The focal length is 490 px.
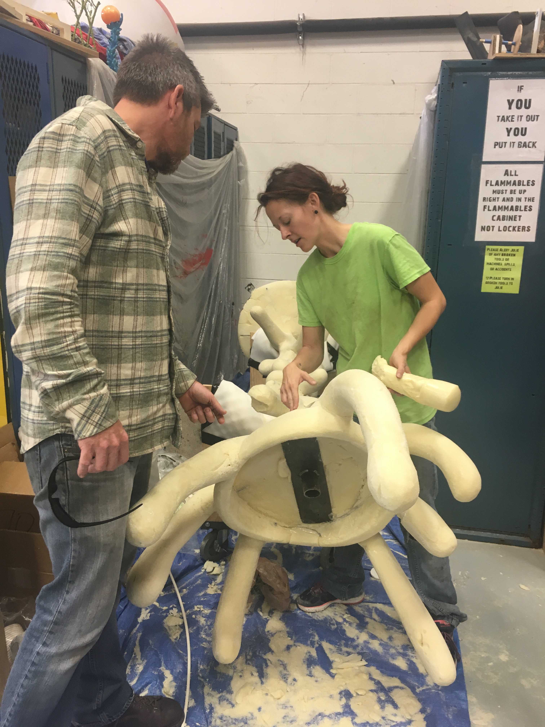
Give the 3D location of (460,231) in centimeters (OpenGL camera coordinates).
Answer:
(72, 50, -188)

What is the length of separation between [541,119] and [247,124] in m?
1.79

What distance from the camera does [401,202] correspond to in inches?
115

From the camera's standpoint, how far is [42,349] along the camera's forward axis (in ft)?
2.59

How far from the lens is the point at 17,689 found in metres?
0.89

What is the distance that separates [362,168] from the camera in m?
2.93

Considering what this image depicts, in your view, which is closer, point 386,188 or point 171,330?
point 171,330

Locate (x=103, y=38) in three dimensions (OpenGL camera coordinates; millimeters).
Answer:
(-620, 1193, -1810)

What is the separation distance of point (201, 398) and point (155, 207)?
0.49 meters

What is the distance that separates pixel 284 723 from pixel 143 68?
154 centimetres

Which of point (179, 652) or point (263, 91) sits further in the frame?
point (263, 91)

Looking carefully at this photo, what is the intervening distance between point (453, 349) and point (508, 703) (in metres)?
1.17

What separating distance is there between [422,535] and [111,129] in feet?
3.44

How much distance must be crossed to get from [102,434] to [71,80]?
4.51 ft

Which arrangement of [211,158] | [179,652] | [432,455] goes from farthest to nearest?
1. [211,158]
2. [179,652]
3. [432,455]

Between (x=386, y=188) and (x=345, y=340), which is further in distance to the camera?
(x=386, y=188)

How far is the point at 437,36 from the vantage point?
8.86 feet

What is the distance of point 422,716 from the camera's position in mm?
1240

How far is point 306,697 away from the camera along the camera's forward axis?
1.29 m

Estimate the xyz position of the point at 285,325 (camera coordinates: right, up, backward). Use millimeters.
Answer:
(54, 162, -2113)

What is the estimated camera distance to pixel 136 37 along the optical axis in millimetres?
1989

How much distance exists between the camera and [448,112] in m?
1.80

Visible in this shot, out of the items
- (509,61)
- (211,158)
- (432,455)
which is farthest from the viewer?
(211,158)
